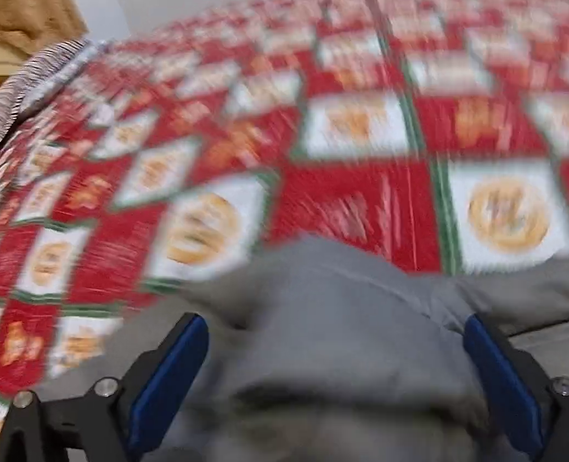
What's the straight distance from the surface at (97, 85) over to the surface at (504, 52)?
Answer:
Looks like 0.767 meters.
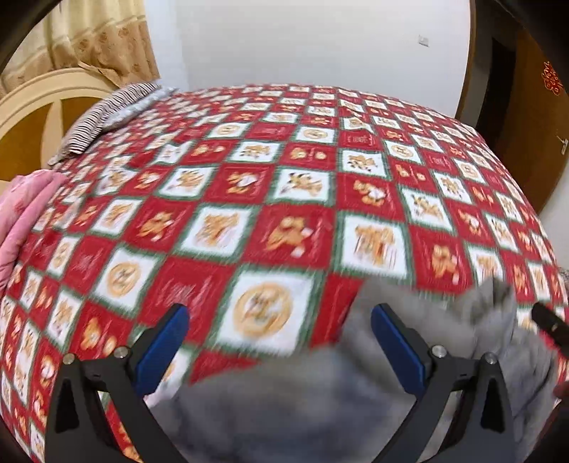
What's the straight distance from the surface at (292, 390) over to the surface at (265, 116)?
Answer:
Looks like 0.533 meters.
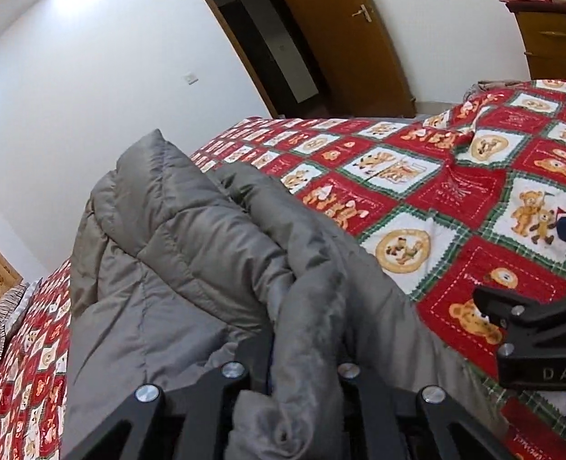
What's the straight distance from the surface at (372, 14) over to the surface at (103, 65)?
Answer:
Looks like 2.037 meters.
